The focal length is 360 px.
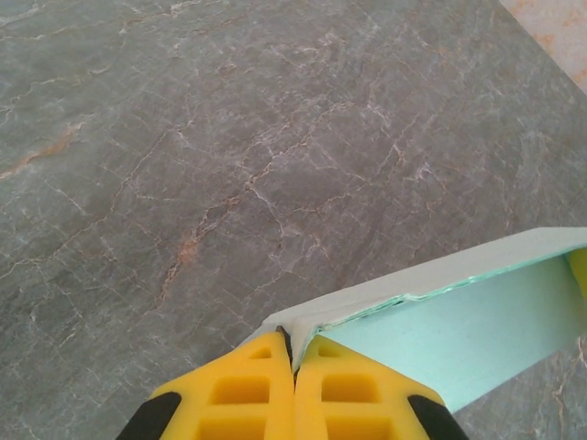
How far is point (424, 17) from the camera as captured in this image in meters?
0.421

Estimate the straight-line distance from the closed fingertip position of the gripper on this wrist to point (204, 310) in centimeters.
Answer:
12.0

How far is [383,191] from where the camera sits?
28.5cm

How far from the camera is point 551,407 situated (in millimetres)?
251

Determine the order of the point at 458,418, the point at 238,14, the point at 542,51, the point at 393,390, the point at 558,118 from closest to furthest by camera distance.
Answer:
the point at 393,390 < the point at 458,418 < the point at 238,14 < the point at 558,118 < the point at 542,51

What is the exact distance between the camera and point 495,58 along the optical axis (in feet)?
1.441

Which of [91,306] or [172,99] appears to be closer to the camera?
[91,306]

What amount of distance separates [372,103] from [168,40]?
7.04 inches

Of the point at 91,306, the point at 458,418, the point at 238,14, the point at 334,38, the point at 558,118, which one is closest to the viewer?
the point at 91,306

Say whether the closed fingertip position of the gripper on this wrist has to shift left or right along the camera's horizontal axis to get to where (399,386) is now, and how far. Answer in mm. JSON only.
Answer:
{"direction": "right", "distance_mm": 19}

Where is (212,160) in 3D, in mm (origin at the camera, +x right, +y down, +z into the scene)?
(-52, -41, 244)

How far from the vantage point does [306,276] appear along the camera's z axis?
232 millimetres

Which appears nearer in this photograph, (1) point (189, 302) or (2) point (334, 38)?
(1) point (189, 302)

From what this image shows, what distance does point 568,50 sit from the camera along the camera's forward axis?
50.9 cm

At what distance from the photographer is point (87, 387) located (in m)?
0.170

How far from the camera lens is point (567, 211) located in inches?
13.98

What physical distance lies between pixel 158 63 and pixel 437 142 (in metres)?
0.247

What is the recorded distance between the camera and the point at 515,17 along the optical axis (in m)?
0.541

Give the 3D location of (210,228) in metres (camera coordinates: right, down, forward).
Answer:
(-0.049, 0.005, 0.223)

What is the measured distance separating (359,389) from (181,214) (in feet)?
0.572

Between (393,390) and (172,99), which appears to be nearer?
(393,390)

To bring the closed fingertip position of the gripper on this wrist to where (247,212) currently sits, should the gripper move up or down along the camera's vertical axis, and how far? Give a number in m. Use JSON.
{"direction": "up", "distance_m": 0.040}

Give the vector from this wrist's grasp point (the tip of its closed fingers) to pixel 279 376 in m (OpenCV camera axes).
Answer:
(-0.003, -0.005, -0.025)

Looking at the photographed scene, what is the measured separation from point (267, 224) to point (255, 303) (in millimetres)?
53

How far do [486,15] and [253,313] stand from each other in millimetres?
514

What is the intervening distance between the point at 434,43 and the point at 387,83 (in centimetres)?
11.5

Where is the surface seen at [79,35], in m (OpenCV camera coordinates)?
(-0.147, -0.130, 0.250)
